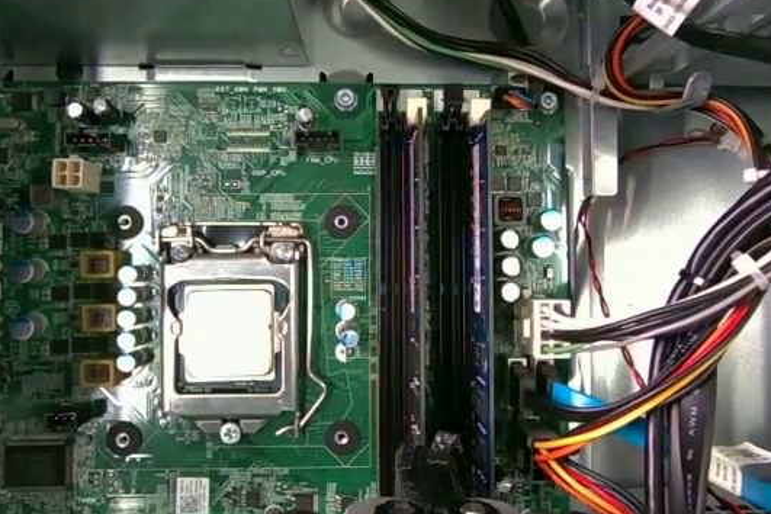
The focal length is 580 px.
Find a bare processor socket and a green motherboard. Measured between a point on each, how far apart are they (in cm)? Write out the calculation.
Bare processor socket: pixel (231, 331), depth: about 19.6 cm
Green motherboard: pixel (231, 150), depth: about 20.4 cm
Difference across the image: about 6.3 cm
Depth difference = 20.4 - 19.6 = 0.8 cm
Total distance = sqrt(difference across the image^2 + depth difference^2) = sqrt(6.3^2 + 0.8^2) = 6.4 cm
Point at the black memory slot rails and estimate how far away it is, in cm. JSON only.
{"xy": [395, 295], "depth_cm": 20.1}
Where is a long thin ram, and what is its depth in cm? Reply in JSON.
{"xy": [479, 295], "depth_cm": 18.8}
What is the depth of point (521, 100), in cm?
20.1
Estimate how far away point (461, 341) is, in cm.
20.0
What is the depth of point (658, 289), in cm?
22.5
